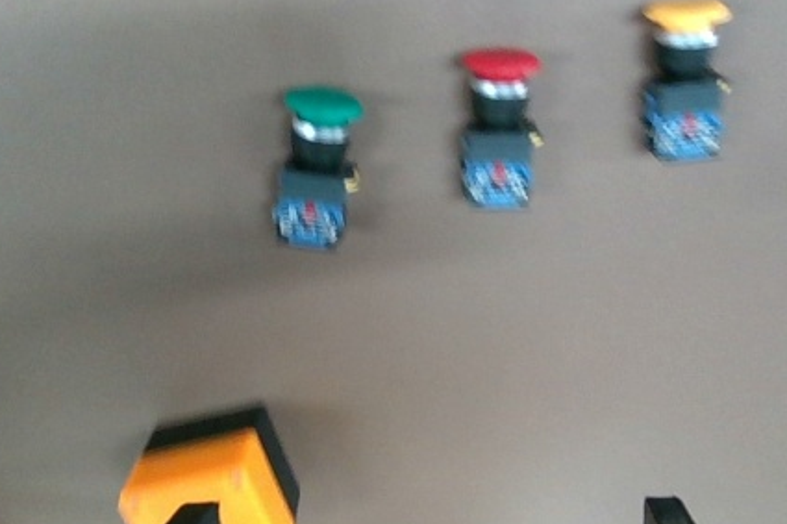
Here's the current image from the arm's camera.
Can you confirm the green-capped button at (324,108) lies to the right of the end effector?
A. Yes
B. No
B
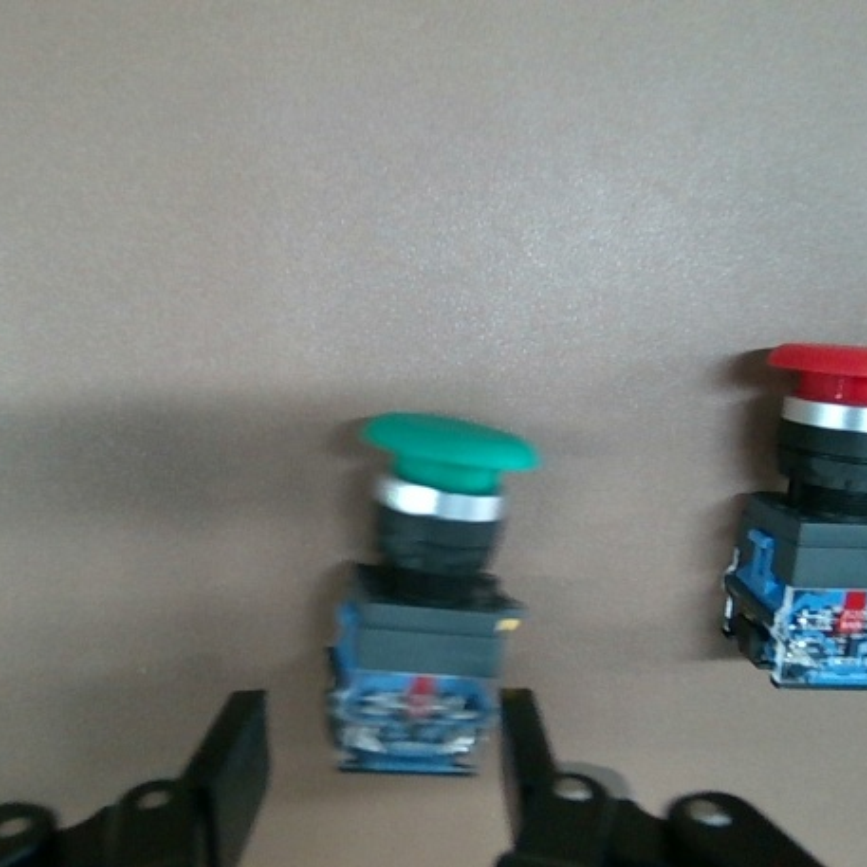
Can you confirm the red-capped button at (845,374) lies to the right of the end effector?
A. Yes
B. No
A
